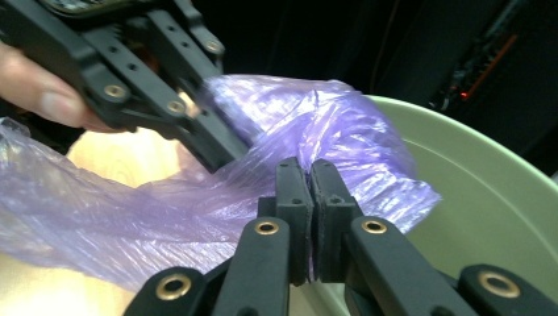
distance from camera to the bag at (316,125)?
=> 139 millimetres.
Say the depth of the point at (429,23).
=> 1333 millimetres.
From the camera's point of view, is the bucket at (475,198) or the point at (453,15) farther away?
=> The point at (453,15).
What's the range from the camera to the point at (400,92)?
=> 1564 millimetres.
